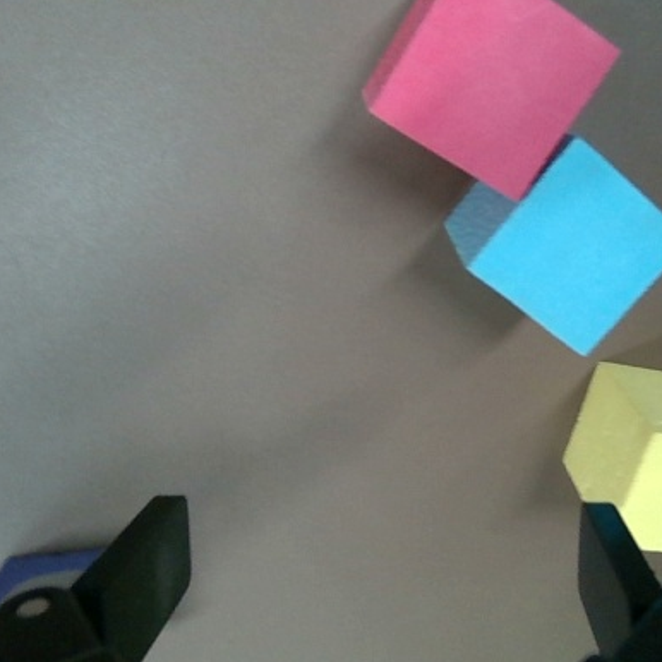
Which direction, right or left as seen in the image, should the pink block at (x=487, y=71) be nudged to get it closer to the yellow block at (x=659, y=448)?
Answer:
right
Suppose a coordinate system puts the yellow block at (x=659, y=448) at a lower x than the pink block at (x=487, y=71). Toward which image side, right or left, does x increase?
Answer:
left
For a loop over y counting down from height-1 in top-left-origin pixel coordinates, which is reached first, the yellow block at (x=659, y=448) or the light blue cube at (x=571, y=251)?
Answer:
the yellow block
